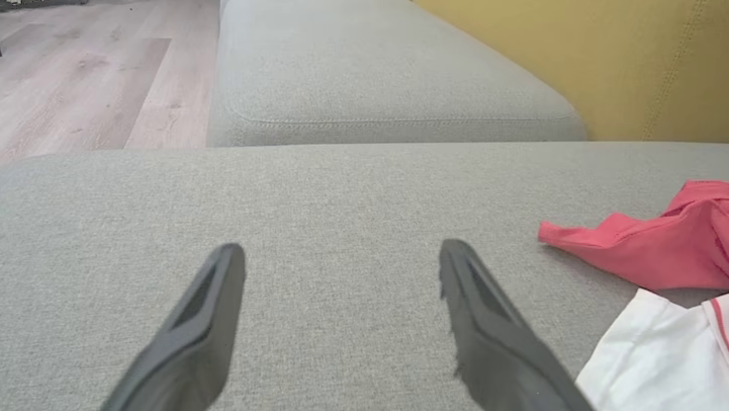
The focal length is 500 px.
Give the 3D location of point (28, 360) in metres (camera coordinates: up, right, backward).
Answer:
(-0.081, -0.175, -0.244)

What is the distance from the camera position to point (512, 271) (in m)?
0.325

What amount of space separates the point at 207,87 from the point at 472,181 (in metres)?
1.525

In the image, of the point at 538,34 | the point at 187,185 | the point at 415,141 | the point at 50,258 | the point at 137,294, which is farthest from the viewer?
the point at 538,34

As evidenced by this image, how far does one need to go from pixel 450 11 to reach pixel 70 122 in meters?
1.135

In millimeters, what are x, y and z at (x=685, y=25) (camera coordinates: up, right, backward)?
(239, 426, -669)

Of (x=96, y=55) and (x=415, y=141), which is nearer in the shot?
(x=415, y=141)

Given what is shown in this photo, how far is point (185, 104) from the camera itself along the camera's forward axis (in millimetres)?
1591

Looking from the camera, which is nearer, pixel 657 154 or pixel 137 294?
pixel 137 294

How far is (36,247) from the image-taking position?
32.6 cm

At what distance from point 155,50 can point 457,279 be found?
2.344 m

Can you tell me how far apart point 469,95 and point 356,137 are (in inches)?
7.51

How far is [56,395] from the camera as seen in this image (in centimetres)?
22.8

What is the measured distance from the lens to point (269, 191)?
1.307ft

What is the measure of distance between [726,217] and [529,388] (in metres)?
0.303

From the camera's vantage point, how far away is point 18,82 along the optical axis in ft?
5.452

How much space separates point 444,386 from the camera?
0.821 feet

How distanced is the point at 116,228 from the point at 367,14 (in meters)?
0.921

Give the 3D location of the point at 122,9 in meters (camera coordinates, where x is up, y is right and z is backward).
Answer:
(1.135, -1.396, -2.780)

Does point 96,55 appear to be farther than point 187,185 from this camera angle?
Yes

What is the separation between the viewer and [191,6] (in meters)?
3.006

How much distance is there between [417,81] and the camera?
74.9cm

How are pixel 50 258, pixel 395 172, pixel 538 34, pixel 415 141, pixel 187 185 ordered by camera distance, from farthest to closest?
pixel 538 34 → pixel 415 141 → pixel 395 172 → pixel 187 185 → pixel 50 258
